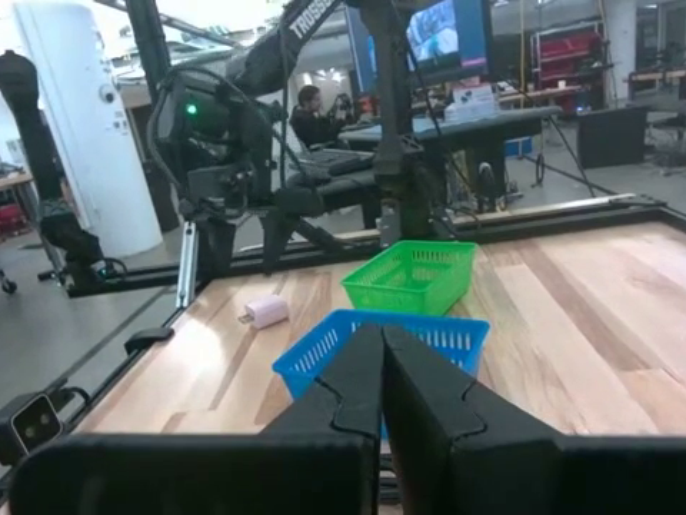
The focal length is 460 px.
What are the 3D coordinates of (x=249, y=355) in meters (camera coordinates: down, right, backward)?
(0.112, -0.107, -0.527)

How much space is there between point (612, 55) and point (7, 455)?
14.786ft

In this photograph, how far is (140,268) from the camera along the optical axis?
0.875 metres

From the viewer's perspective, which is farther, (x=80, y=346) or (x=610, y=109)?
(x=610, y=109)

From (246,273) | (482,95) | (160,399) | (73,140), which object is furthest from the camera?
(73,140)

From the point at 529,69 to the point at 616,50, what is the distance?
26.03 inches

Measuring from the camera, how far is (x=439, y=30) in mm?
1091

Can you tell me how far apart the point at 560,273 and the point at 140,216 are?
11.425ft

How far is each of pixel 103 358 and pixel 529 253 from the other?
237.7cm

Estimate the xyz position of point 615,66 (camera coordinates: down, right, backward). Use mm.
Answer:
(-1534, 2187, -3747)

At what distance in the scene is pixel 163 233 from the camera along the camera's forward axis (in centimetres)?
387.5

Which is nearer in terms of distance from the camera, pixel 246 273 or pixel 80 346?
pixel 246 273

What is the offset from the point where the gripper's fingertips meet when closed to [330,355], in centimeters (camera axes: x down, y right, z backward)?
(7.2, -2.0, -32.5)

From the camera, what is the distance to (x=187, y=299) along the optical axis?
2.352 feet

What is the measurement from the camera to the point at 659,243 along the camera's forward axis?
2.073ft

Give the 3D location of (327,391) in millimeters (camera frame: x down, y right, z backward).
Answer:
(20, -2, -70)

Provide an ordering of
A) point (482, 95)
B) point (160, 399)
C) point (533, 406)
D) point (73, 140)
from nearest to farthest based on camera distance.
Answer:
point (533, 406) < point (160, 399) < point (482, 95) < point (73, 140)

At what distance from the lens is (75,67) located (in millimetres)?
3198

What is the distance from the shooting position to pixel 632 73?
3.702m

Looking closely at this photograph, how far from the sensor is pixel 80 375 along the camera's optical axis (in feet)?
7.412

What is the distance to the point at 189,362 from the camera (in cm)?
53.5

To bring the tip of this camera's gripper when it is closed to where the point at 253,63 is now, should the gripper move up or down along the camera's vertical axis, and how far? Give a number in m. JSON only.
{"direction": "up", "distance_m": 0.244}

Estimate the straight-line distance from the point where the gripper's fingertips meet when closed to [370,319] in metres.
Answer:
0.338

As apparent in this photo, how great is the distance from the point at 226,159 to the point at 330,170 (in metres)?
0.667

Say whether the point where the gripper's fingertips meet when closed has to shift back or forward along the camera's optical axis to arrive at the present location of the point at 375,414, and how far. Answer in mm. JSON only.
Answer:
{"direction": "back", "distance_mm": 45}

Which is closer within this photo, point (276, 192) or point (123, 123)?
point (276, 192)

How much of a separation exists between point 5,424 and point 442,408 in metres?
0.438
